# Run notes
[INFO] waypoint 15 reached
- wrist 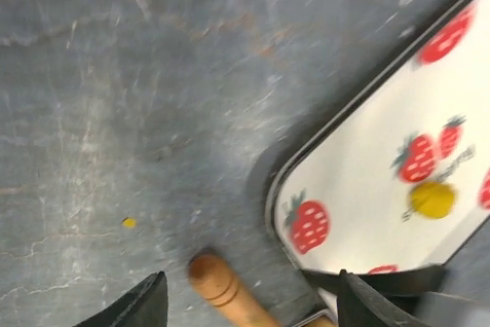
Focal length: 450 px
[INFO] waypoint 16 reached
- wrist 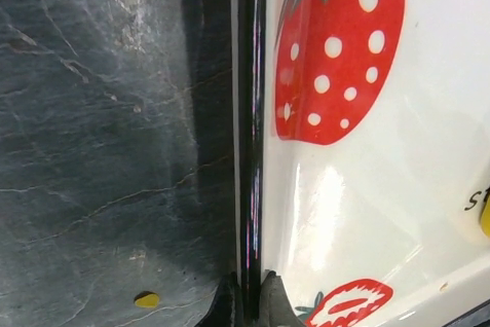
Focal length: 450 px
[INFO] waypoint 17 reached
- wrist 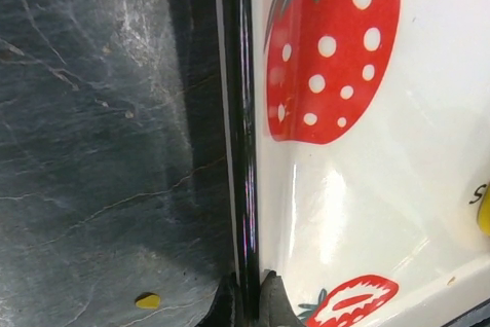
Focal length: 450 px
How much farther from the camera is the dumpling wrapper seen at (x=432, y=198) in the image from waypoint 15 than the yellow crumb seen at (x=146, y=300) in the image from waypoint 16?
284 mm
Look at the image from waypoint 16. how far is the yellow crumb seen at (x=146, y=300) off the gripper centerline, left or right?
left by 33 mm
